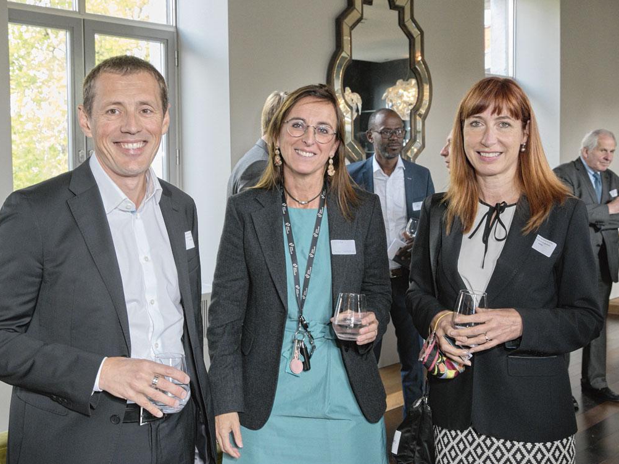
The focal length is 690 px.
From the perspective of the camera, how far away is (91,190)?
5.21 feet

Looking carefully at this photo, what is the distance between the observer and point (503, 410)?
1.93 m

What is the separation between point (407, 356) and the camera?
4263mm

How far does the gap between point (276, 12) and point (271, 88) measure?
54 centimetres

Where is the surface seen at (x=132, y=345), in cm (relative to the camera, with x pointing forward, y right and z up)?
(156, -40, -26)

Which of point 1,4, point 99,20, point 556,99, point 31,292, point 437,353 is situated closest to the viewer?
point 31,292

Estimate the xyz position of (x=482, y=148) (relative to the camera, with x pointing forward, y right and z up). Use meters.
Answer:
(2.00, 0.50, 0.24)

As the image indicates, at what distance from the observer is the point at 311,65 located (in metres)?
5.10

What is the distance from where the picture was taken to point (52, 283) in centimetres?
149

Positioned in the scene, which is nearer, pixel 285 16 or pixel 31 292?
pixel 31 292

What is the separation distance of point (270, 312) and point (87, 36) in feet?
9.82

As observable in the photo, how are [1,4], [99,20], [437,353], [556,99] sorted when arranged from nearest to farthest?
[437,353], [1,4], [99,20], [556,99]

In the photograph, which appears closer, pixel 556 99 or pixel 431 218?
pixel 431 218

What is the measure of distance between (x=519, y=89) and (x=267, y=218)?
0.83 m

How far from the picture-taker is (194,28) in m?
4.69

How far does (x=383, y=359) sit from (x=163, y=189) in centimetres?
417

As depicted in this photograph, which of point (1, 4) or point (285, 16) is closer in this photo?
point (1, 4)

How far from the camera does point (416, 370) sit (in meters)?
4.26

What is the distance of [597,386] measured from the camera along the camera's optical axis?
5.11 meters

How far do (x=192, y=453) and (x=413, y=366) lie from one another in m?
2.70

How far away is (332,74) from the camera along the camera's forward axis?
5220 mm

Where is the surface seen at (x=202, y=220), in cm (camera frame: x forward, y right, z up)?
(478, -74, 8)

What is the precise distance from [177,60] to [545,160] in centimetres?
329
